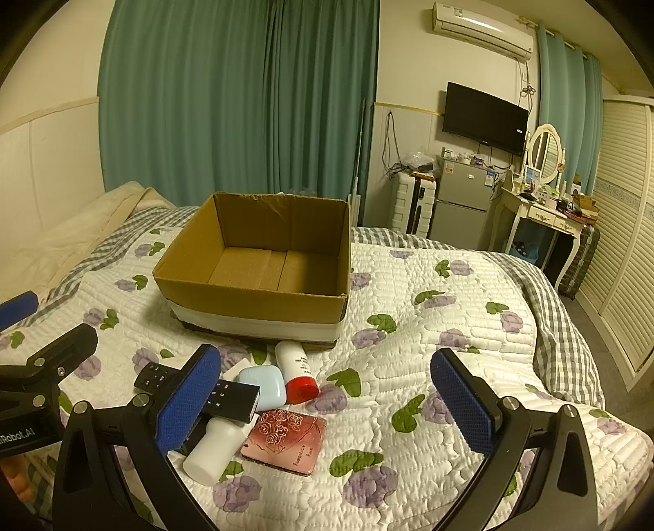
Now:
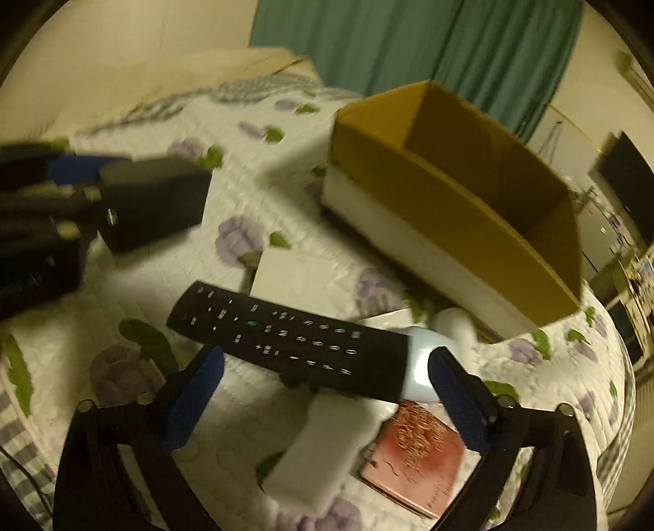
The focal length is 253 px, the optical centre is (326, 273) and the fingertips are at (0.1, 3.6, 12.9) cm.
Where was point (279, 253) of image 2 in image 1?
[168, 360]
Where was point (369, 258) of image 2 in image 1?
[220, 339]
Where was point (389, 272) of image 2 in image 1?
[235, 342]
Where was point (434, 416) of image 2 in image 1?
[291, 411]
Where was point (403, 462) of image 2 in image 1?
[267, 442]
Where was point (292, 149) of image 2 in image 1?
[155, 288]
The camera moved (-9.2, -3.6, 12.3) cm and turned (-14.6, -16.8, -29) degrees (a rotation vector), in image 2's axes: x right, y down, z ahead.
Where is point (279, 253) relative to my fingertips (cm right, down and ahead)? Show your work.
In image 1: (168, 360)
Lens distortion: too large to triangulate
Depth by eye ~ 17.8 cm
Right of the camera = (x - centre x) * depth / focal length = (279 - 326) * 17.8 / 253 = -3.3 cm
Down from the camera = (y - centre y) * depth / focal length = (253 - 273) * 17.8 / 253 = -1.4 cm
From the fingertips = (right, down, depth) - fingertips = (-3.3, -1.4, 17.8) - (0.1, 3.6, 12.9) = (-3.4, -5.0, 4.9) cm
Would closing now pinch that exact spot? no
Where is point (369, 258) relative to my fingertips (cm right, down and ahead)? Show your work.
In image 1: (220, 339)
Lens distortion: too large to triangulate
Depth by eye ~ 21.7 cm
Right of the camera = (x - centre x) * depth / focal length = (369 - 326) * 21.7 / 253 = 3.7 cm
Down from the camera = (y - centre y) * depth / focal length = (258 - 273) * 21.7 / 253 = -1.3 cm
From the fingertips = (right, down, depth) - fingertips = (3.7, -1.3, 21.7) - (0.1, 3.6, 12.9) = (3.6, -4.9, 8.8) cm
Would closing now pinch that exact spot? no
